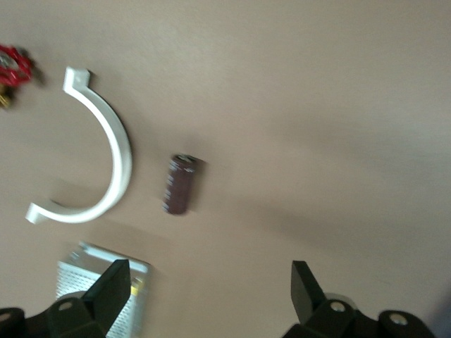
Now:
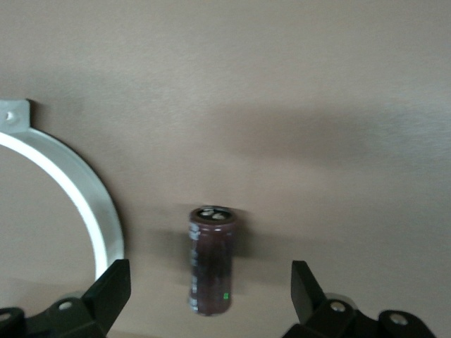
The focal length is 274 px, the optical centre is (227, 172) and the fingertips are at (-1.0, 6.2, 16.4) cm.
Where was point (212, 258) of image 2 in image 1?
[180, 183]
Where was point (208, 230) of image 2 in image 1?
[181, 167]
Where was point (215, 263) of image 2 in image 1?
[180, 185]
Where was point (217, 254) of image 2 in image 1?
[183, 181]
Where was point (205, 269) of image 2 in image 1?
[174, 188]
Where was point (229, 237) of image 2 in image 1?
[191, 173]
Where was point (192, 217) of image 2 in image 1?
[173, 157]
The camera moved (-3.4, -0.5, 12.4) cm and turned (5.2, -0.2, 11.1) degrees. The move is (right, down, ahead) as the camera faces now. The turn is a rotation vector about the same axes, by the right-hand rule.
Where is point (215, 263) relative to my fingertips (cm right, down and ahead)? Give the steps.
In image 1: (180, 185)
Lens distortion: small
With the camera's turn undone = (180, 185) rotated by (-5.2, 0.2, -11.1) degrees = (186, 219)
Disparity in y = 219 - 263 = -44 px
Pixels from centre = 219 - 172 = 47 px
Depth = (focal length × move down - pixels from centre × move ahead) / disparity = (274 × (-0.5) - 47 × 12.4) / (-44) = (-137 - 582.8) / (-44) = -719.8 / (-44) = 16.4 cm
Right of the camera = (x - centre x) × depth / focal length = (215 - 227) × 16.4 / 274 = -0.7 cm
Down from the camera = (y - centre y) × depth / focal length = (263 - 172) × 16.4 / 274 = 5.4 cm
Offset = (right, down, depth) - fingertips = (-0.7, 5.4, 16.4) - (-1.0, 6.2, 16.4) = (0.3, -0.8, 0.0) cm
Is that point where the fingertips would close? yes
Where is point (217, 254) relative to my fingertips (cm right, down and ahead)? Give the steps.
In image 1: (183, 181)
Lens distortion: small
With the camera's turn undone = (183, 181) rotated by (-5.2, 0.2, -11.1) degrees = (189, 214)
Disparity in y = 214 - 254 = -40 px
Pixels from centre = 214 - 172 = 42 px
Depth = (focal length × move down - pixels from centre × move ahead) / disparity = (274 × (-0.5) - 42 × 12.4) / (-40) = (-137 - 520.8) / (-40) = -657.8 / (-40) = 16.4 cm
Right of the camera = (x - centre x) × depth / focal length = (217 - 227) × 16.4 / 274 = -0.6 cm
Down from the camera = (y - centre y) × depth / focal length = (254 - 172) × 16.4 / 274 = 4.9 cm
Offset = (right, down, depth) - fingertips = (-0.6, 4.9, 16.4) - (-1.0, 6.2, 16.4) = (0.4, -1.3, 0.0) cm
Is that point where the fingertips would close? maybe
